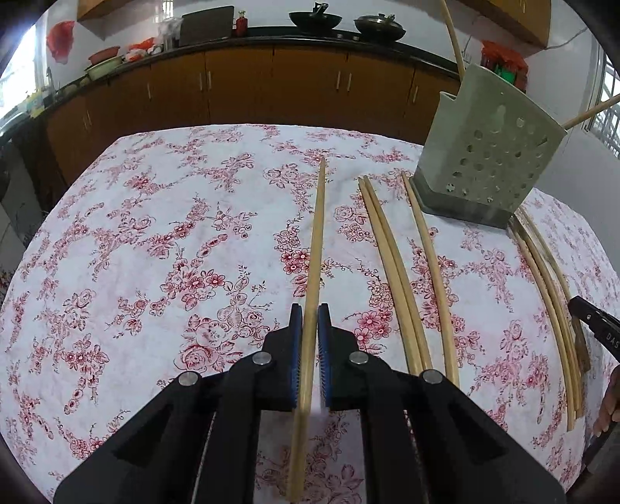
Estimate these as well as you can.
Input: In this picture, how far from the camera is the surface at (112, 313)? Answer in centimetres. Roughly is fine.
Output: 11 centimeters
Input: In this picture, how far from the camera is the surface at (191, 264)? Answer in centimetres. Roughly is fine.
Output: 14 centimeters
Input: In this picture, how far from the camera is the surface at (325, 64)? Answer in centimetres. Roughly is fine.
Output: 95 centimeters
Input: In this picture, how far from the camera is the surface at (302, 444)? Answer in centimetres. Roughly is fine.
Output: 9 centimeters
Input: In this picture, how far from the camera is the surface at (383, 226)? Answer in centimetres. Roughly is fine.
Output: 18 centimeters
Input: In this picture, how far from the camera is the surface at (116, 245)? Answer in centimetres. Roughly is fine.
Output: 15 centimeters
